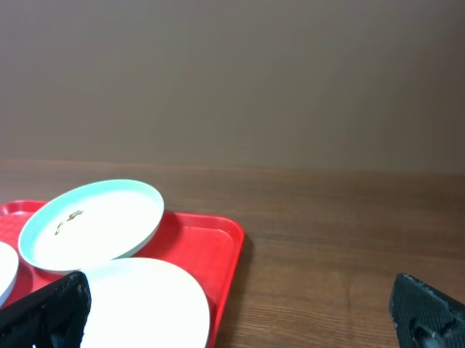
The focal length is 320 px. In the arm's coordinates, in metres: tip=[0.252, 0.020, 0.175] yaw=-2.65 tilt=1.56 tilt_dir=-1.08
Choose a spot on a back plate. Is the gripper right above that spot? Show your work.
Back plate: at (92, 224)
Where the gripper would land: below the picture
Gap right in the picture: about -0.213 m
Gap up in the picture: about 0.295 m
Picture right, in the arm's axes = (cos(yaw), sin(yaw)) = (cos(-2.65), sin(-2.65)) = (-0.882, -0.472)
Picture up, in the arm's axes = (-sin(yaw), cos(yaw)) = (0.472, -0.882)
Move = gap right * picture right + gap up * picture up = -0.213 * (-0.882, -0.472) + 0.295 * (0.472, -0.882) = (0.327, -0.160) m
Target = tip + move = (0.252, 0.020) + (0.327, -0.160) = (0.579, -0.140) m
Length of the move = sqrt(0.327^2 + (-0.160)^2) = 0.364 m
Lined up (within 0.02 m)? 0.364 >= 0.02, so no
